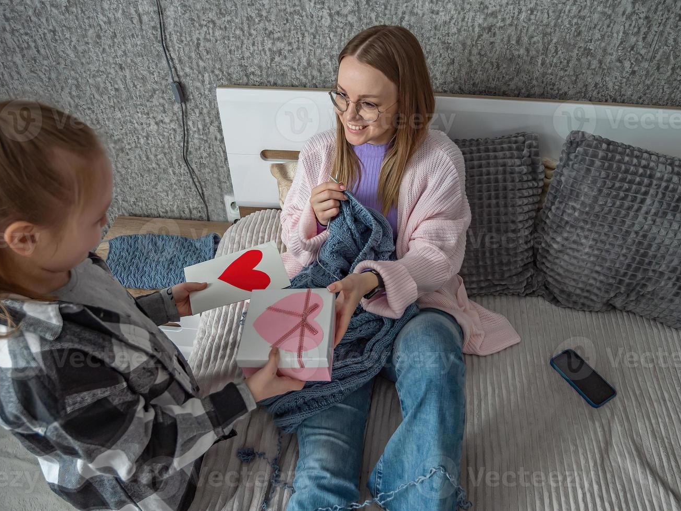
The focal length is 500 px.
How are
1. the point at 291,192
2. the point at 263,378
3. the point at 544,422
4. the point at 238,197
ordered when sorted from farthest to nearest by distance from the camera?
1. the point at 238,197
2. the point at 291,192
3. the point at 544,422
4. the point at 263,378

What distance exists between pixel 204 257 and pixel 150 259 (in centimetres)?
16

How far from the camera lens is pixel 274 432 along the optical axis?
3.38 feet

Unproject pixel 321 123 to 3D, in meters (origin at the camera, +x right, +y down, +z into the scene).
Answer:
(-0.06, -0.39, 1.47)

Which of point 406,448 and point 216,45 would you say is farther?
point 216,45

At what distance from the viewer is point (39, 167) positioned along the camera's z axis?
612mm

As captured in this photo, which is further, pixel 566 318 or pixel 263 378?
pixel 566 318

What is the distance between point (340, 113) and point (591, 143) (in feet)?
2.08

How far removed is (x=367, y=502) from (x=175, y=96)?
1.24 metres

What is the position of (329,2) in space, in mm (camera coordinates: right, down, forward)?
(-29, -660, 1312)

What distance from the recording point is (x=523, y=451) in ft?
3.31

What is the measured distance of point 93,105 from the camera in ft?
5.16

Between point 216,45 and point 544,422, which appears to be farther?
point 216,45

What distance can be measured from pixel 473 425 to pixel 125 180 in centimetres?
138

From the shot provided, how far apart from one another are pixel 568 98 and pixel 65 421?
1.39 meters

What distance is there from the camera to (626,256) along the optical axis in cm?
124

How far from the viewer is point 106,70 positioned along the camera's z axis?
1.50 m

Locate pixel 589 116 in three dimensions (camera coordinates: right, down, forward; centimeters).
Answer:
(67, -37, 136)

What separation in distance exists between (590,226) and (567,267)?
11cm

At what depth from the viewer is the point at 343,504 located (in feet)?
2.90

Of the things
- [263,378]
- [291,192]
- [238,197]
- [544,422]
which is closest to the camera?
[263,378]

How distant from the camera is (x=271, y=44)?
1.40m

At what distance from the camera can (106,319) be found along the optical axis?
2.35 feet
